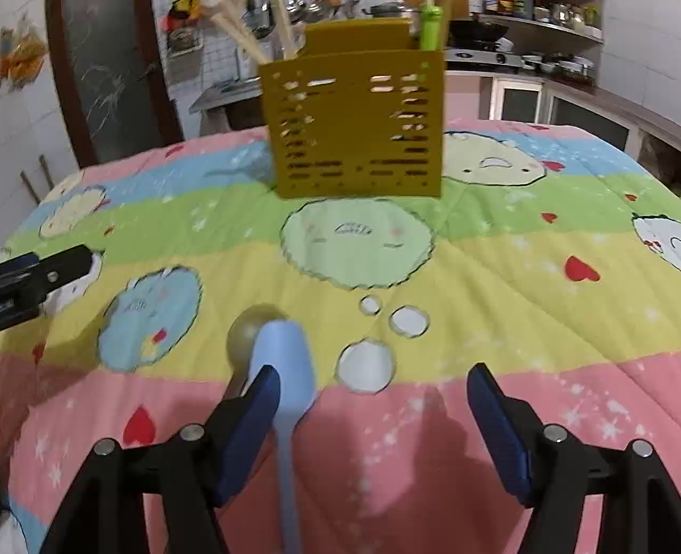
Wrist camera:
| point (514, 179) or point (494, 343) in front | point (494, 343) |
| depth to point (604, 60) | 42.8 inches |
| camera range to point (635, 217) | 8.3 inches |
| point (299, 389) distance from viewpoint | 5.8 inches |
| which nearer point (608, 291) vs point (465, 531) | point (465, 531) |
